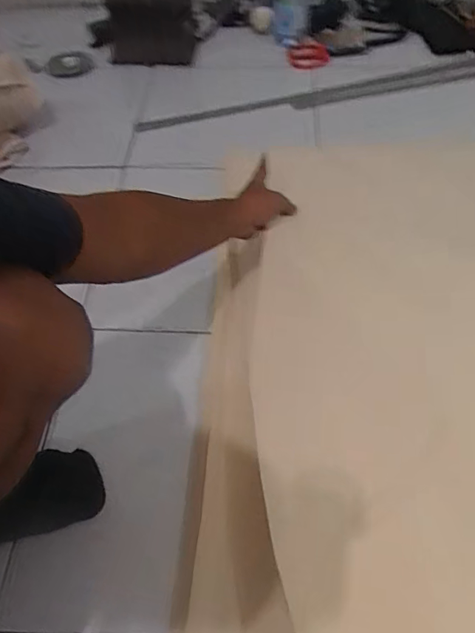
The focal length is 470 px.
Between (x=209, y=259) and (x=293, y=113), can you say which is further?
(x=293, y=113)

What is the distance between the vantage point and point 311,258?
0.719 m

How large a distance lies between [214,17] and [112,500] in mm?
1238

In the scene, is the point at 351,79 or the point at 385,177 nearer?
the point at 385,177

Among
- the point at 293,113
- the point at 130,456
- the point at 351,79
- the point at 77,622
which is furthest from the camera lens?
the point at 351,79

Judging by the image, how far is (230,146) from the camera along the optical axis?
92.2 cm

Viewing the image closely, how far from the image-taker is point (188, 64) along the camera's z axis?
1135 millimetres

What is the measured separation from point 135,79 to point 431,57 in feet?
2.343

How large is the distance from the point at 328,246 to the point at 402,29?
0.845 metres

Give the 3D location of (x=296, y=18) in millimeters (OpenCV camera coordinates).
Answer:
(147, -749, 1185)

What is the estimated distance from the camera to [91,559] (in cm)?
56.3

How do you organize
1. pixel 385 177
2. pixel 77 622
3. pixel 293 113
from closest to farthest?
pixel 77 622, pixel 385 177, pixel 293 113

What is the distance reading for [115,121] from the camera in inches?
41.66

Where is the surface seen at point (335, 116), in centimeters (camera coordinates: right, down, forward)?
(22.8, -46.5, 109.4)

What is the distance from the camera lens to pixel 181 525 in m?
0.586

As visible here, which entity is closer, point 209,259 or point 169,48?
point 209,259

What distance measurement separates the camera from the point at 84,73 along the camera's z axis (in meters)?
1.122

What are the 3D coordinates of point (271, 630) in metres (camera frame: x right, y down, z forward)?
(0.037, 0.338, 0.507)

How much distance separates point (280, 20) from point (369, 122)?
36.5 centimetres

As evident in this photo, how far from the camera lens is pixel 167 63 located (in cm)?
115.6

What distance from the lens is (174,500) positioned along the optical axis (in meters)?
0.601

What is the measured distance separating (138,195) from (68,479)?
362mm

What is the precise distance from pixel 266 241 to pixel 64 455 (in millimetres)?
414
